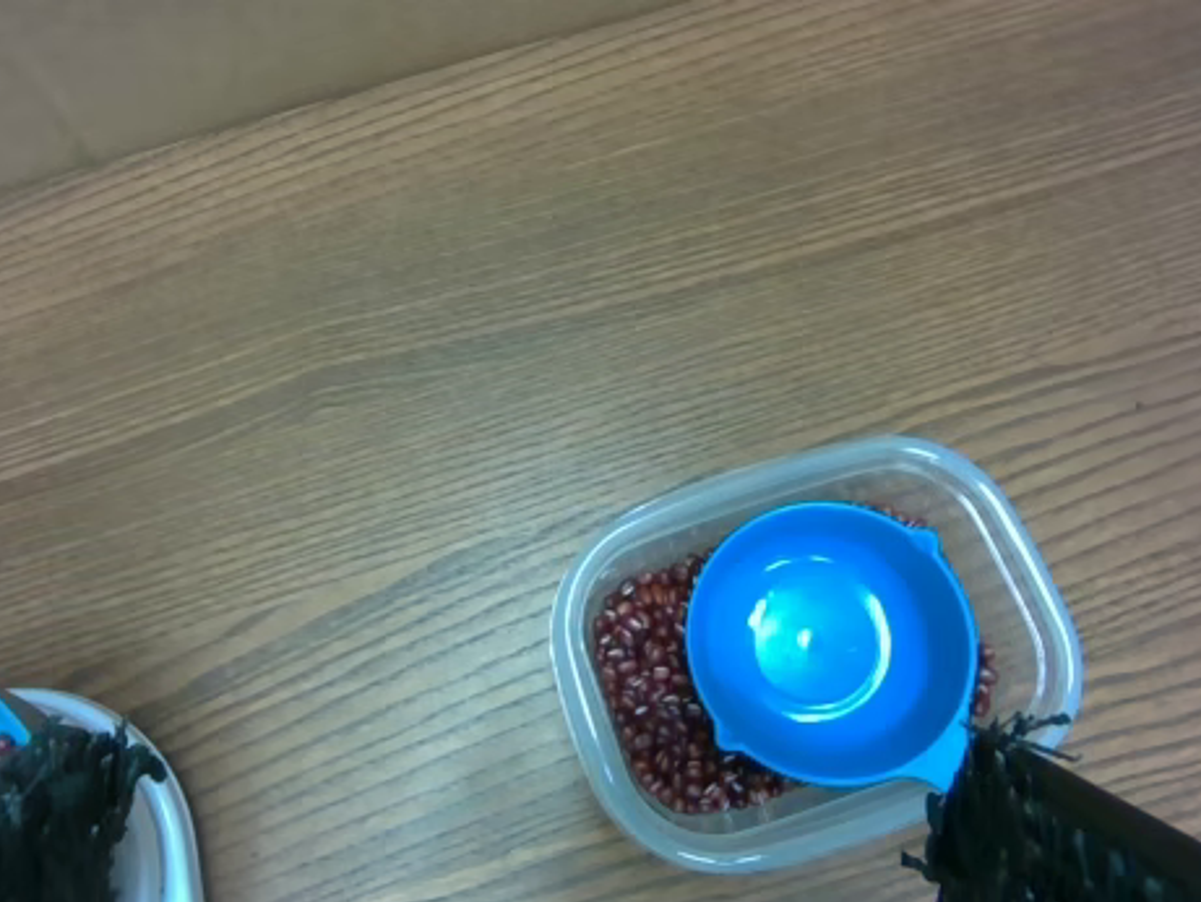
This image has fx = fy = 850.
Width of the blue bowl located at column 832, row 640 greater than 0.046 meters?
yes
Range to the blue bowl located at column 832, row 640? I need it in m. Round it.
~0.29 meters
